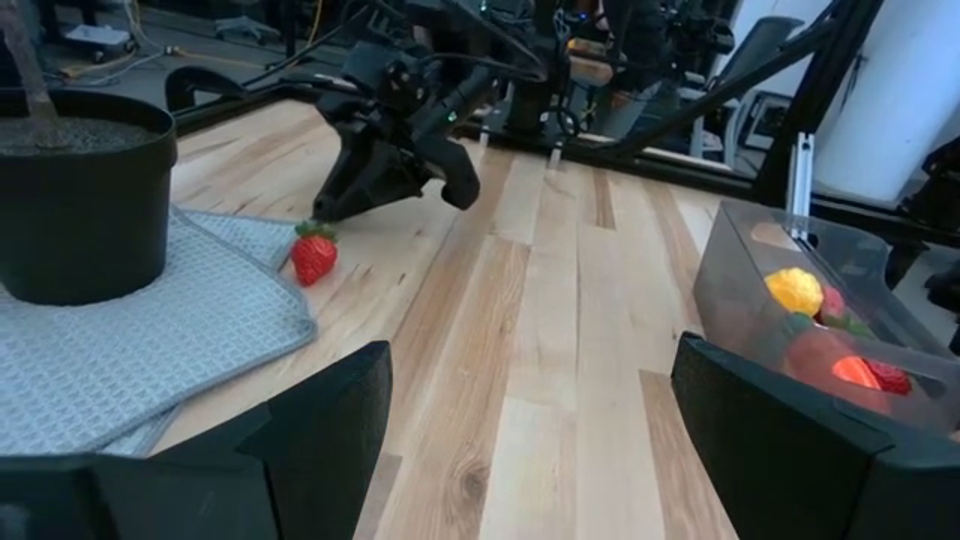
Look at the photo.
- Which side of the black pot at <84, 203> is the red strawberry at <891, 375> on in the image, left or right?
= right
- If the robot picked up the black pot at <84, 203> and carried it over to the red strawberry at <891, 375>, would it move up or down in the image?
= down
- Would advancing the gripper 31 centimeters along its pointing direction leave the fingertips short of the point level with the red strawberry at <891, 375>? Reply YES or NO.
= NO
